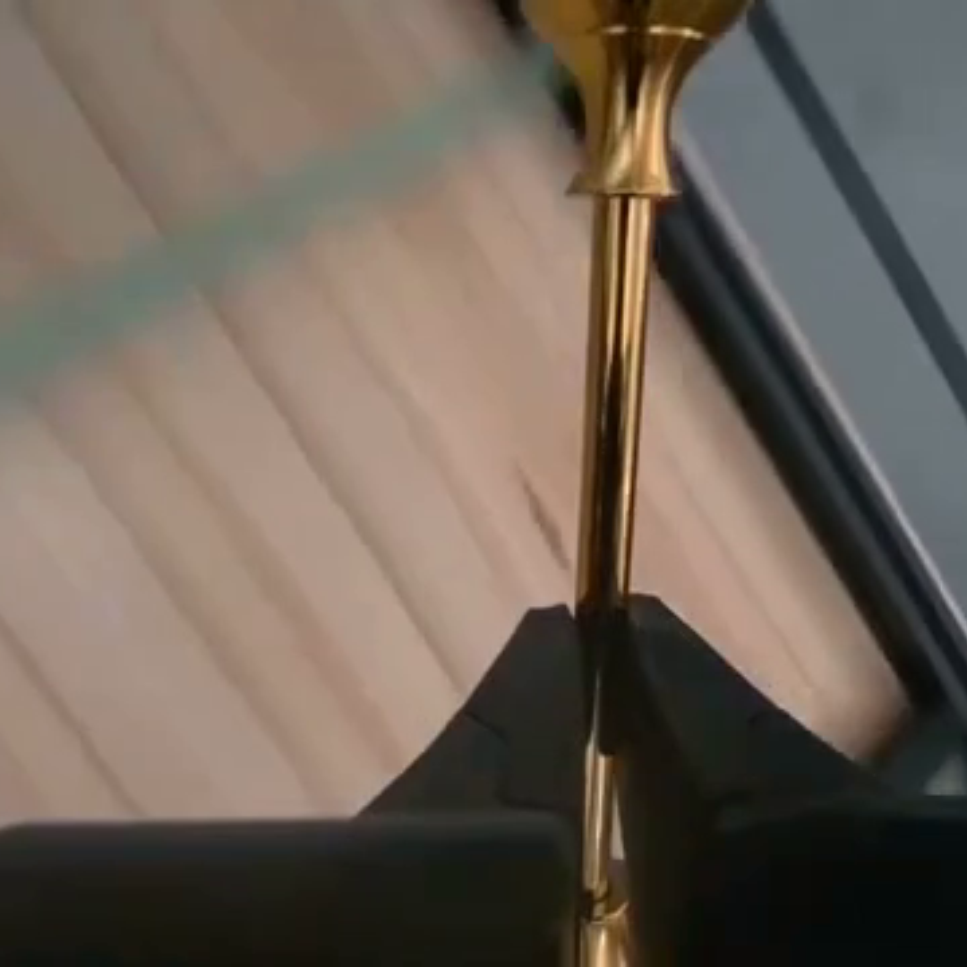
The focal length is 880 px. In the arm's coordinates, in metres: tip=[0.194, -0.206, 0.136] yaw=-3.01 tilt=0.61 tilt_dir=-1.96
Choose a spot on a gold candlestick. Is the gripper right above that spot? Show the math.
Gold candlestick: at (611, 404)
Going straight down, the gripper lands at: (366, 633)
Offset right in the image ~ -0.006 m, ignoring height (the point only appears right of the landing spot because of the viewpoint)
Offset up in the image ~ 0.025 m
Image right, in the arm's axes = (cos(yaw), sin(yaw)) = (cos(-3.01), sin(-3.01)) = (-0.991, -0.131)
Image up, in the arm's axes = (-sin(yaw), cos(yaw)) = (0.131, -0.991)
Move = offset right * image right + offset up * image up = -0.006 * (-0.991, -0.131) + 0.025 * (0.131, -0.991) = (0.009, -0.024) m
Target = tip + move = (0.194, -0.206) + (0.009, -0.024) = (0.203, -0.230) m
Length of the move = sqrt(0.009**2 + (-0.024)**2) = 0.026 m
Lined up (within 0.02 m)? 0.026 >= 0.02, so no
